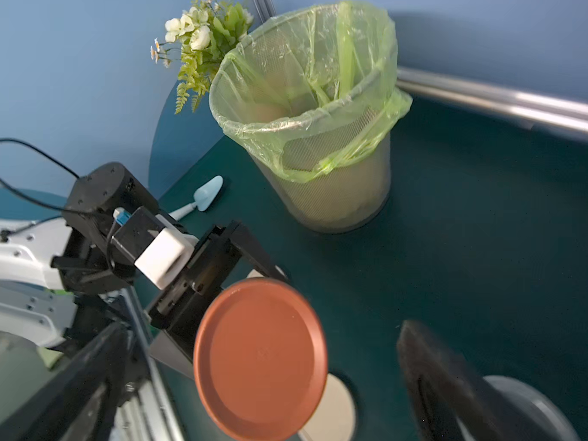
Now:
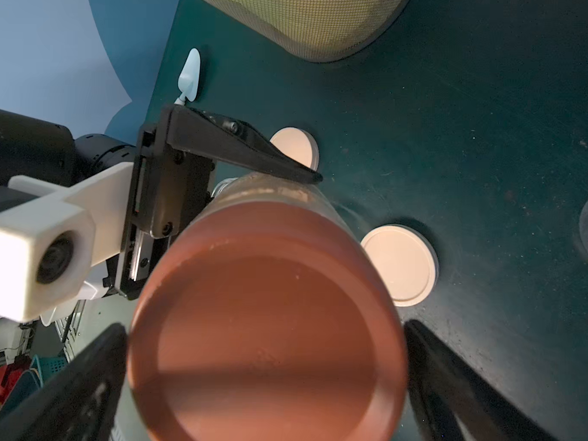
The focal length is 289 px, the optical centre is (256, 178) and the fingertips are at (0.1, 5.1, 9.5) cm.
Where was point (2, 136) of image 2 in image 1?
[134, 192]
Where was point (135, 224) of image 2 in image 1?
[182, 275]
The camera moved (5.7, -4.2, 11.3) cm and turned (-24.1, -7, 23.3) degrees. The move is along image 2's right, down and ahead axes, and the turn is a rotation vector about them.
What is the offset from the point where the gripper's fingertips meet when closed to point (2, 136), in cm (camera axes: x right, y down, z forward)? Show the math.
Match in image 1: (134, 192)
Lens distortion: small
With the camera's turn undone = (134, 192) rotated by (24.1, 7, -23.3) degrees = (160, 112)
Shift in x = 160 - 2 = 158 px
Pixels from centre = 160 - 256 = -96 px
Depth = (focal length · move right - pixels from centre · move ahead) / shift = (289 · 5.7 - (-96) · 11.3) / 158 = (1647.3 - (-1084.8)) / 158 = 2732.1 / 158 = 17.3 cm
Right of the camera ≈ -15.2 cm
Down from the camera ≈ -2.3 cm
From the fingertips = (right, down, depth) - fingertips = (-15.2, -2.3, 17.3) - (0.1, 5.1, 9.5) = (-15.3, -7.4, 7.8) cm
Between the fingers? no
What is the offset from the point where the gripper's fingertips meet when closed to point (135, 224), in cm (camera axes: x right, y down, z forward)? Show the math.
Match in image 1: (182, 275)
Lens distortion: small
With the camera's turn undone = (182, 275) rotated by (24.1, 7, -23.3) degrees = (239, 165)
Shift in x = 239 - 135 = 104 px
Pixels from centre = 239 - 256 = -17 px
Depth = (focal length · move right - pixels from centre · move ahead) / shift = (289 · 5.7 - (-17) · 11.3) / 104 = (1647.3 - (-192.1)) / 104 = 1839.4 / 104 = 17.7 cm
Right of the camera ≈ -7.4 cm
Down from the camera ≈ 2.6 cm
From the fingertips = (right, down, depth) - fingertips = (-7.4, 2.6, 17.7) - (0.1, 5.1, 9.5) = (-7.5, -2.5, 8.2) cm
Between the fingers? no
